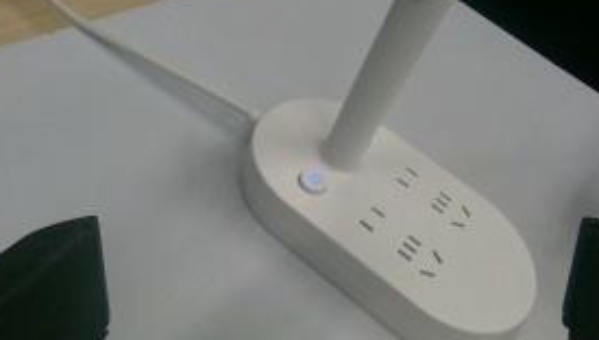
(1) Tell me the distance between the camera and the surface at 560,142. Report lengths in millimeters.
Solution: 414
(2) Nearer to camera: the surface at 536,266, or the surface at 269,264?
Solution: surface at 269,264
(3) How much more distant from the viewpoint is the surface at 543,20 than the surface at 253,181? Report lengths in millimeters.
Solution: 369
(4) What depth does the camera see the surface at 382,277 at? Report lengths in millimeters.
Solution: 228
(5) Checking: how far is the surface at 390,232 from my camera right now? Report lengths in millimeters.
Solution: 248
